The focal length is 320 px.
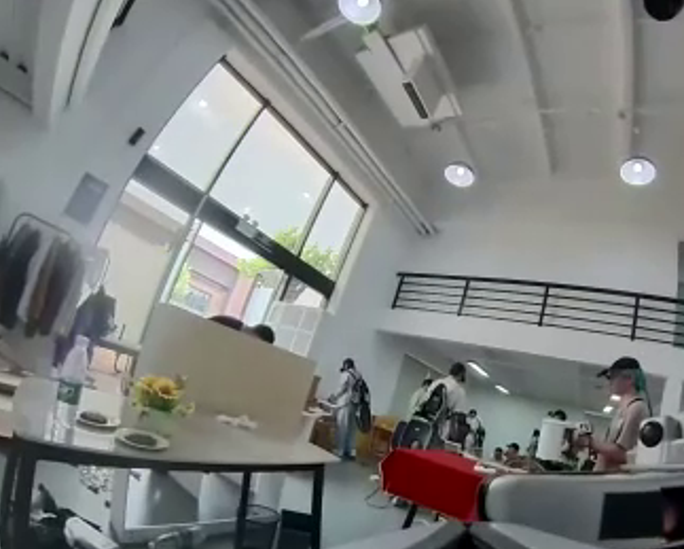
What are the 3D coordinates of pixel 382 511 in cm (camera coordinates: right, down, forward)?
(22.3, 212.7, 242.0)

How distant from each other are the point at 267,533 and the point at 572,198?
6.388 m

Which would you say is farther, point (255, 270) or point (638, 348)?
point (255, 270)

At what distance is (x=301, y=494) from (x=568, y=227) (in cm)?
562.3

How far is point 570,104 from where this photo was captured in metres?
4.116

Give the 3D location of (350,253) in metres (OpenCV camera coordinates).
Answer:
(0.145, -0.384, 6.049)

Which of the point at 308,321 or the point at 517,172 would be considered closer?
the point at 308,321

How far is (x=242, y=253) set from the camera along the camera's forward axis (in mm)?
4947

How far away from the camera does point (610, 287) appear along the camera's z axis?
3.791 m

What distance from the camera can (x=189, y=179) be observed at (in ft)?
14.004

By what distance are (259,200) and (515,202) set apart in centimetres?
446.2

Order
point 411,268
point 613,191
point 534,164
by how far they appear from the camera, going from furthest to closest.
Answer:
1. point 411,268
2. point 534,164
3. point 613,191

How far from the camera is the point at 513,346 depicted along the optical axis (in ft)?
14.510

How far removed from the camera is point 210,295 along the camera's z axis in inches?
182.74

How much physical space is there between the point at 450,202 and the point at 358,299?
2907mm

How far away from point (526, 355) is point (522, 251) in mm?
1920

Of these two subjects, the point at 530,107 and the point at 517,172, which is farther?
the point at 517,172

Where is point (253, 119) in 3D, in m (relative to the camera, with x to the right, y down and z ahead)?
(-1.342, -2.209, 4.834)

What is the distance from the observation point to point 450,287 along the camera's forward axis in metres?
5.775

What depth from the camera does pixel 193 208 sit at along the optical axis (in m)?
4.339

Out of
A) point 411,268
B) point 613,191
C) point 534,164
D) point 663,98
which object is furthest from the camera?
point 411,268

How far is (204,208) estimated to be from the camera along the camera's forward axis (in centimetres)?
442.9

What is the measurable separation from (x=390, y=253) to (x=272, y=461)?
5.763m
